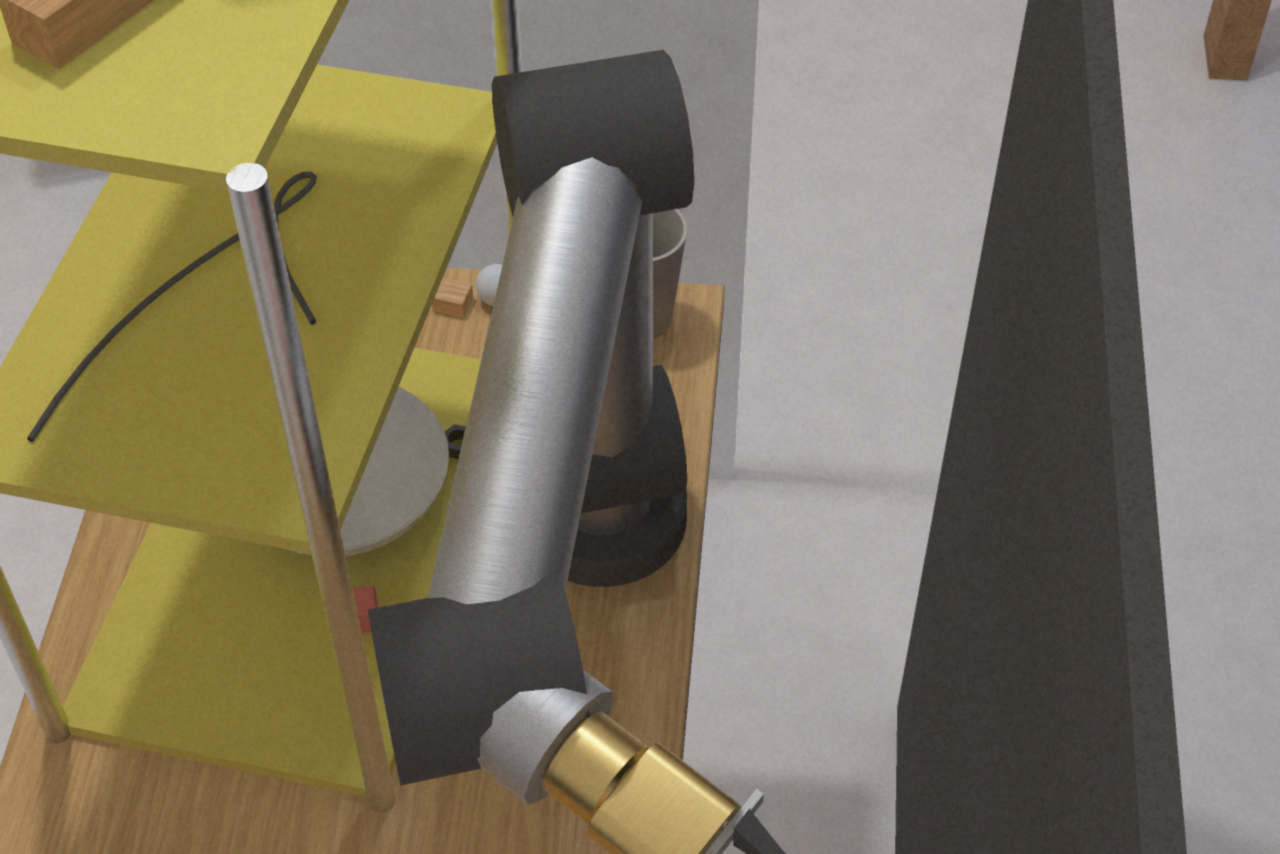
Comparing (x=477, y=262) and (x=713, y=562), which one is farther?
(x=713, y=562)

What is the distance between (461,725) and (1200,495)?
1.651 m

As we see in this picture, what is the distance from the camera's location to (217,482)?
1.264m

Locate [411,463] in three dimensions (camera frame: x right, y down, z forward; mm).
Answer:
(-189, 30, 1655)

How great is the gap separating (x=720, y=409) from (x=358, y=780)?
3.525 feet

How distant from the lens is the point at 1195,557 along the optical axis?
2501 mm

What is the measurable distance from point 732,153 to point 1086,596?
3.707 feet

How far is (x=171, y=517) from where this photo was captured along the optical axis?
124.9cm

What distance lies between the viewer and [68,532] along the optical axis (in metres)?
2.533

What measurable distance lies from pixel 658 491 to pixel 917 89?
1.657 m

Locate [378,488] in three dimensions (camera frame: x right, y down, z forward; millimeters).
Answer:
(-216, 51, 1648)

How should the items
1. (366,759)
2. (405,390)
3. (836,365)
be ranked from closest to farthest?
1. (366,759)
2. (405,390)
3. (836,365)

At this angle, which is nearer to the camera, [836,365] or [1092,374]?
[1092,374]

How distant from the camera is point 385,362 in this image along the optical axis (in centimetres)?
132.6

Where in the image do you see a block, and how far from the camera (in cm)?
(453, 298), 177.8 cm

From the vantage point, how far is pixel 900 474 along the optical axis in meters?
2.585

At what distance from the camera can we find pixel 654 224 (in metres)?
1.740

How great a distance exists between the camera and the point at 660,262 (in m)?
1.682
